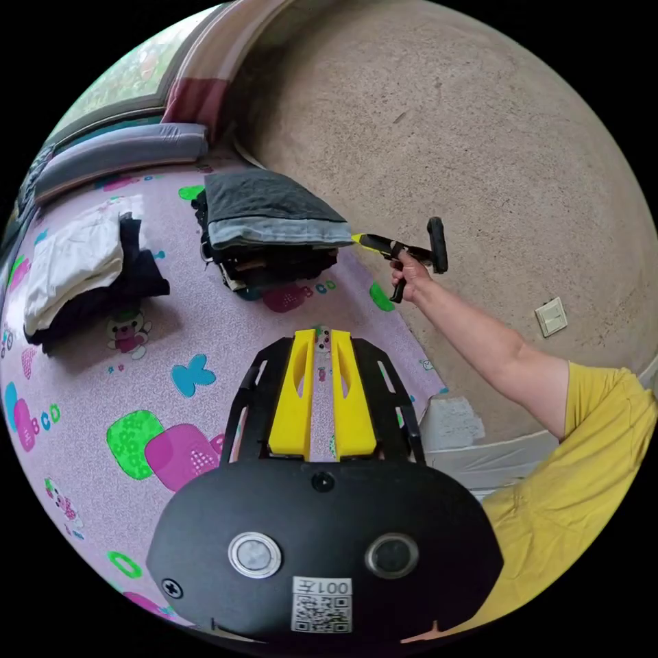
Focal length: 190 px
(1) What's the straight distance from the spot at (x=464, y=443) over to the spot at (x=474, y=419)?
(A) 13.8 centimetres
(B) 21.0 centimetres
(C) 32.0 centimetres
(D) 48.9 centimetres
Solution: B
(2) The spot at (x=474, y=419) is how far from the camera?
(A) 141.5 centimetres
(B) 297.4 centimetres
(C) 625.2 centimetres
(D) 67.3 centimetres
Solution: D
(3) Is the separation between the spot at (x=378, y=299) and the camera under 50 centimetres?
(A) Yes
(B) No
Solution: B
